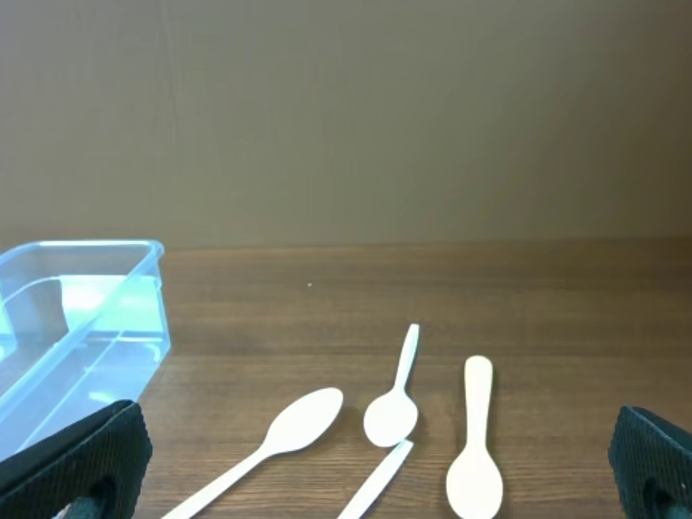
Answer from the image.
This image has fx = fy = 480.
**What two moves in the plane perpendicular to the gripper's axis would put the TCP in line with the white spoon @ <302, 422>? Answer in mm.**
left 56; down 184

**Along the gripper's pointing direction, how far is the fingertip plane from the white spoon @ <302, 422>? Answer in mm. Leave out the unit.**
191

